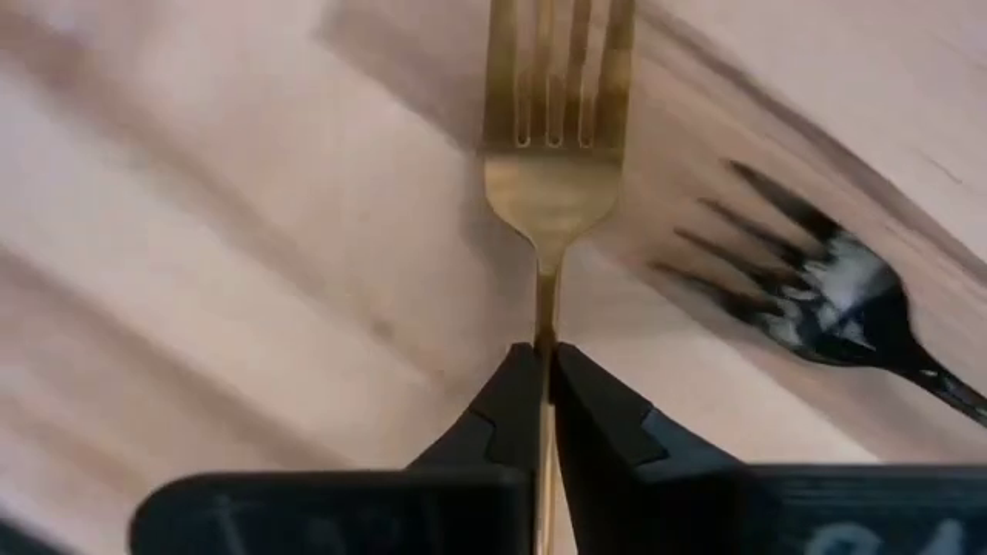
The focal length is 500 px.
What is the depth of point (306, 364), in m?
0.131
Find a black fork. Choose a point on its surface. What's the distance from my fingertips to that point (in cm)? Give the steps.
Where the fingertips would meet: pixel (551, 361), depth: about 10.9 cm
Black fork: pixel (830, 307), depth: about 10.7 cm
Forward = object depth - fingertip depth = 10.7 - 10.9 = -0.2 cm
Right of the fingertips: about 6.0 cm
Down from the fingertips: about -1.2 cm
Total distance = sqrt(forward^2 + right^2 + down^2) = sqrt((-0.2)^2 + 6.0^2 + (-1.2)^2) = 6.1 cm
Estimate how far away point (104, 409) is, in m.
0.145
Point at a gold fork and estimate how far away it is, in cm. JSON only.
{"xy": [557, 116], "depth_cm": 9.4}
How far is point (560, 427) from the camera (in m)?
0.088
